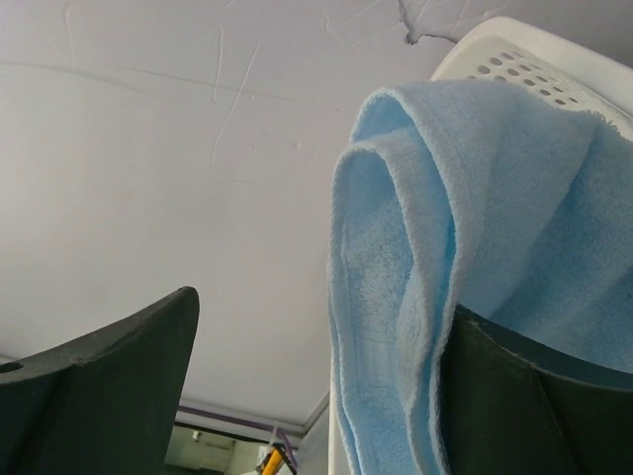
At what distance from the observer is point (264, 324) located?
1.490ft

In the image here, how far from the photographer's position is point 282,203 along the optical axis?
1.158 ft

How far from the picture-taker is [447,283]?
110mm

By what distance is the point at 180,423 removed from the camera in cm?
53.9

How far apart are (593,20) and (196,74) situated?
10.79 inches

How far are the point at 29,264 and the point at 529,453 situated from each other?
0.483 m

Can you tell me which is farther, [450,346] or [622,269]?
[622,269]

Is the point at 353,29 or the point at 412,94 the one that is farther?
the point at 353,29

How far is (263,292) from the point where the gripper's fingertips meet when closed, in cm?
28.2

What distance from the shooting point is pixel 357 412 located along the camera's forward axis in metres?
0.126

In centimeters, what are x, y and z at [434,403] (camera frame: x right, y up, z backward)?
(3.5, -4.8, -11.3)

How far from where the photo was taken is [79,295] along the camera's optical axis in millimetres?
435

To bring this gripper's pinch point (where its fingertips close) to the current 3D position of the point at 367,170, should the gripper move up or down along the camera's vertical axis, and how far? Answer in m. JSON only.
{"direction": "up", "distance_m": 0.042}

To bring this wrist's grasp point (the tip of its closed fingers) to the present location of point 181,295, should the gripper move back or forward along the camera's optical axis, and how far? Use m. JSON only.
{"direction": "back", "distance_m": 0.020}

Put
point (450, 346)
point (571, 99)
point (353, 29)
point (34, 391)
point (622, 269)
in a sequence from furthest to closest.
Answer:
1. point (353, 29)
2. point (571, 99)
3. point (622, 269)
4. point (450, 346)
5. point (34, 391)

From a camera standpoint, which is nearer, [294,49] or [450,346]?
[450,346]

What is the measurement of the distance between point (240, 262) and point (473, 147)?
1.046 feet

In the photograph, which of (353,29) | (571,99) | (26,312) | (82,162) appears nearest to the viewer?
(571,99)

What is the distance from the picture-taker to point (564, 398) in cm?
6.2

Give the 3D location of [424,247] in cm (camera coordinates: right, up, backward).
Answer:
(3.0, -0.2, -10.7)

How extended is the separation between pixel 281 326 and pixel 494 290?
34.2cm

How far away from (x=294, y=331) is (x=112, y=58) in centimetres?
32.4

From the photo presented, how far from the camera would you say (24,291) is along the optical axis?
43.3 cm

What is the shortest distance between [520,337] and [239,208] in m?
0.295

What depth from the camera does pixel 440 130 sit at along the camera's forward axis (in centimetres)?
10.6

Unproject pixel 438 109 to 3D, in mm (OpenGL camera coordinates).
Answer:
(35, 38, -112)

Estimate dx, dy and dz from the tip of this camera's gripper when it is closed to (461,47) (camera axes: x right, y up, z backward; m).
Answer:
(0.093, 0.139, -0.087)
